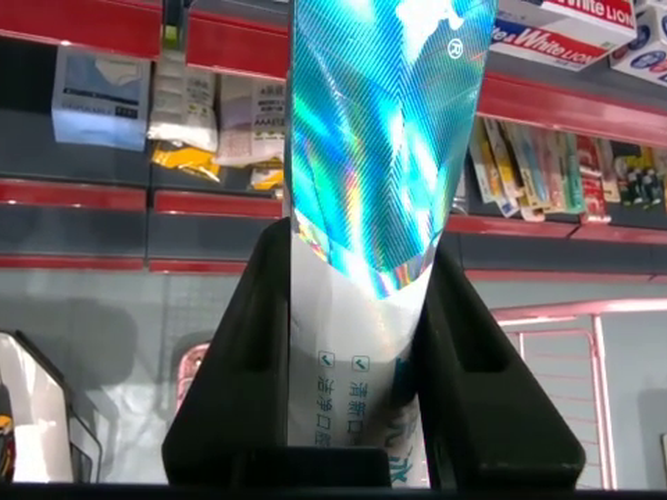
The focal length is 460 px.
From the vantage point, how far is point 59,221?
0.952m

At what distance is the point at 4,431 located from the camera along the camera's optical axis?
78.9 cm

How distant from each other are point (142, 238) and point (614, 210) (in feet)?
3.445

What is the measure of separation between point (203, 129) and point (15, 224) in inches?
22.27

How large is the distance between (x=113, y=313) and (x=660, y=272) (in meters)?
1.696

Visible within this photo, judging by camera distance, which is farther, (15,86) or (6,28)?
(15,86)

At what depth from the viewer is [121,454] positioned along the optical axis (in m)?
1.039

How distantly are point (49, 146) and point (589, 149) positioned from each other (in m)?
1.034

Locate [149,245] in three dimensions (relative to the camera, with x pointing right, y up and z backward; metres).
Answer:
(-0.426, 0.010, -1.015)

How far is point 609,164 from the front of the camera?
103.8cm

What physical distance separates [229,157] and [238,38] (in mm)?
383

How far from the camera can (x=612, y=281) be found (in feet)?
5.131

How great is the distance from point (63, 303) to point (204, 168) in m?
0.602

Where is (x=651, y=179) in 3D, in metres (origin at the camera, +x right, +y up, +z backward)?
(0.725, 0.161, -1.086)

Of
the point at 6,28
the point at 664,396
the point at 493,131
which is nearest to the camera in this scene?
the point at 6,28

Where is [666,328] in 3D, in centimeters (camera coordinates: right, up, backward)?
(119.3, -28.4, -170.6)

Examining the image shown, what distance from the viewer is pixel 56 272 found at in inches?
40.05

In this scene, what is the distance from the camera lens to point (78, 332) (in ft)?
3.363

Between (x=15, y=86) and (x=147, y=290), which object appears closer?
(x=15, y=86)

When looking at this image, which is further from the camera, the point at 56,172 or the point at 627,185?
the point at 627,185

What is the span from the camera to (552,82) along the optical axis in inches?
16.03

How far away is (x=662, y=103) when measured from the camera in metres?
0.470

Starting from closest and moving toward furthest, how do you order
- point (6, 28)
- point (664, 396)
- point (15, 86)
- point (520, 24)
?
point (6, 28) → point (520, 24) → point (15, 86) → point (664, 396)
